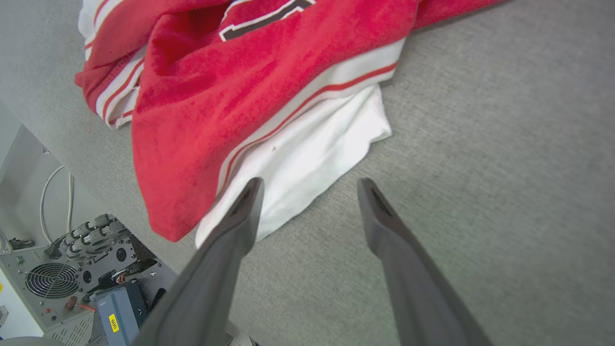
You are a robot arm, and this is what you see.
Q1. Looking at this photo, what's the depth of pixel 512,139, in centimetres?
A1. about 11.4 centimetres

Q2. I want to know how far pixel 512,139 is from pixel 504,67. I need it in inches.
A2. about 1.5 inches

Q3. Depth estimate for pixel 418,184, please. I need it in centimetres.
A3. about 12.4 centimetres

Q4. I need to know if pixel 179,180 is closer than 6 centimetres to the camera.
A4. no

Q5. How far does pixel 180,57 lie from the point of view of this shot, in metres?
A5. about 0.141 metres

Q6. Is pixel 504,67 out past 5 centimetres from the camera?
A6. yes

